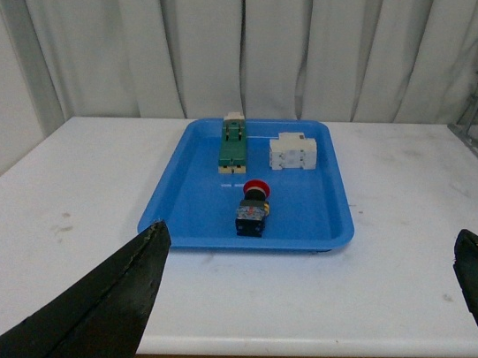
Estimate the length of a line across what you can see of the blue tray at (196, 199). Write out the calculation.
Actual size ≈ 26.1 cm
Edge pixels: (159, 182), (343, 186)
Size in pixels = √((343 − 159)² + (186 − 182)²) = 184 px
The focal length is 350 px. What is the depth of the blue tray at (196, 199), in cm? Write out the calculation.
Depth = focal length × actual size ÷ size in pixels = 350 × 26.1 ÷ 184 = 49.6 cm
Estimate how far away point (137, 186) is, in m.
0.551
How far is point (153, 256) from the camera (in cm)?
8.9
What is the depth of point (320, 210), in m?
0.508
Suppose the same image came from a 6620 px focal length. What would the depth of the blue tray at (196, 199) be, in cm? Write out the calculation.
Depth = focal length × actual size ÷ size in pixels = 6620 × 26.1 ÷ 184 = 939.0 cm
